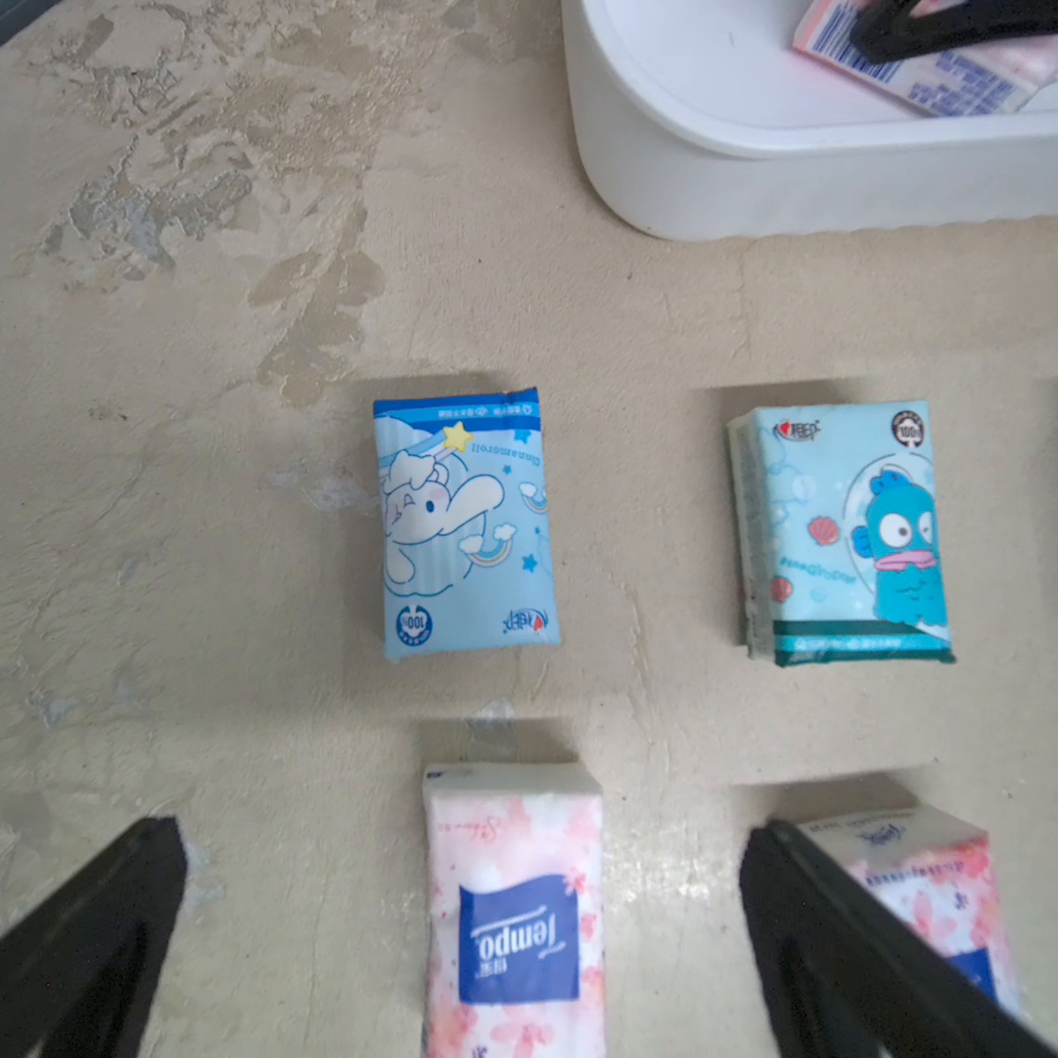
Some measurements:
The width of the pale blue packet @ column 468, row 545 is 4.7cm.
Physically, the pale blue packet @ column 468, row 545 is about 6.9cm in length.
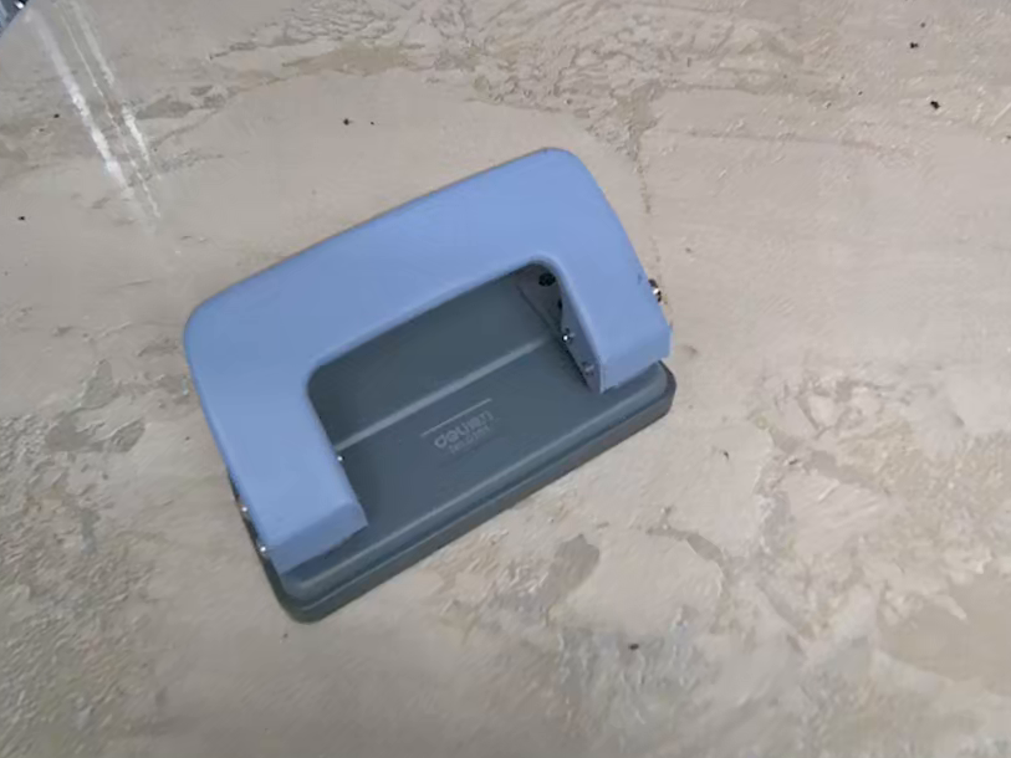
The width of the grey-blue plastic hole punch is 6.6cm.
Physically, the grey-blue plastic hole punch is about 9.7cm in length.
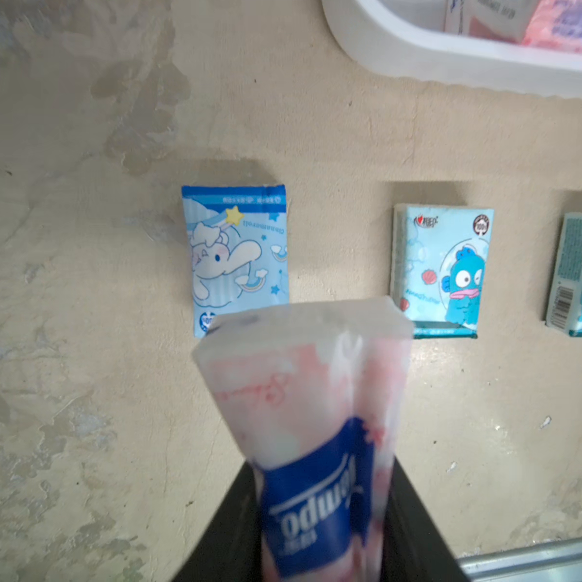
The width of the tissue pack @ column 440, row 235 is 5.2cm.
